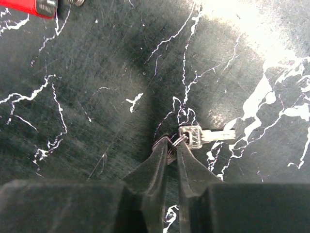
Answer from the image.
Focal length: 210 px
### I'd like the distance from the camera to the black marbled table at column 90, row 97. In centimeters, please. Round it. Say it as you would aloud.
fifteen centimetres

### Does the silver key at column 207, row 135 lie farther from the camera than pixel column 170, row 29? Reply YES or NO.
YES

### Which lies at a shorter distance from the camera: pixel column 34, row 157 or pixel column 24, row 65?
pixel column 24, row 65

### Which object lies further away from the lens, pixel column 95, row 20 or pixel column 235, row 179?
pixel column 235, row 179

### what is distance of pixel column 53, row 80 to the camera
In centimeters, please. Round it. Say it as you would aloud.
fifteen centimetres

